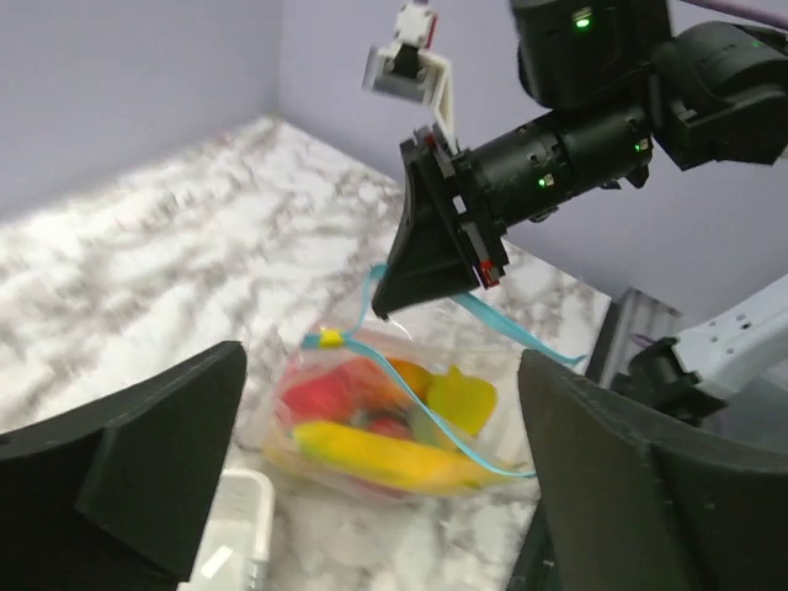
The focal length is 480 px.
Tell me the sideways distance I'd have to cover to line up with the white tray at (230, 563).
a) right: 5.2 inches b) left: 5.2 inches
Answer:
b) left: 5.2 inches
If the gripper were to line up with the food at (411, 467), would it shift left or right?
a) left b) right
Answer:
b) right
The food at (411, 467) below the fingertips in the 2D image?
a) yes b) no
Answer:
a) yes
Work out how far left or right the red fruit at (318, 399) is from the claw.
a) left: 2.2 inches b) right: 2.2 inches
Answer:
a) left: 2.2 inches
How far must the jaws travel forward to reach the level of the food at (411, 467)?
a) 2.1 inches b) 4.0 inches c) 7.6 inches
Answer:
a) 2.1 inches
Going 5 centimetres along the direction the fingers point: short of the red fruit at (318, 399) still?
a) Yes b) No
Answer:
a) Yes
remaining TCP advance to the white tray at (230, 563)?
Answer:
0.3 inches
